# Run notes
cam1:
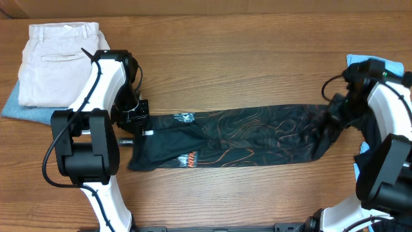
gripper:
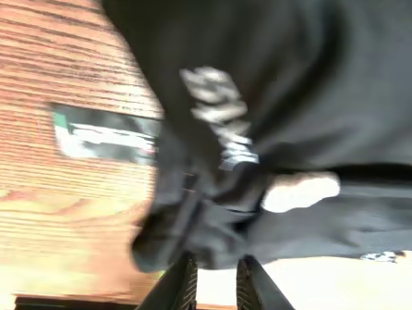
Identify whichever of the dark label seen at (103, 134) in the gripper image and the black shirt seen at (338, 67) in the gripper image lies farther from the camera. The dark label
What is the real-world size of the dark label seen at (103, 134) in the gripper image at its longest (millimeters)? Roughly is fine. 43 mm
